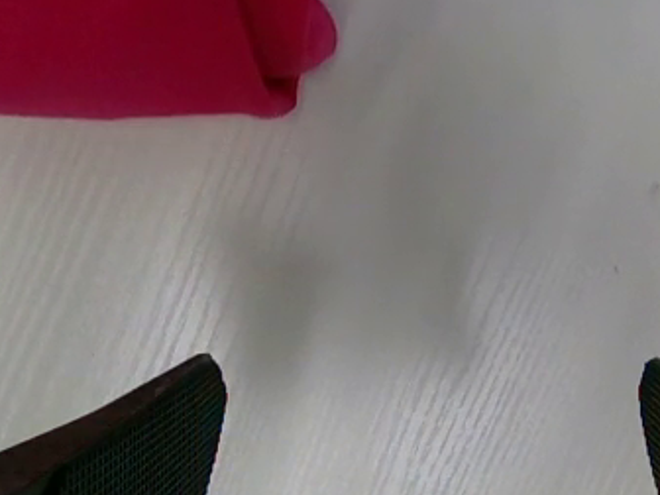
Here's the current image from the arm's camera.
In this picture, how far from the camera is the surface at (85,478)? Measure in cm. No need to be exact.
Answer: 10 cm
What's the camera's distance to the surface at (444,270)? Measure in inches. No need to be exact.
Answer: 9 in
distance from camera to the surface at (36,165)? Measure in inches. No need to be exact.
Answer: 9 in
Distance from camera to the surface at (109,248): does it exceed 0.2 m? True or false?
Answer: true
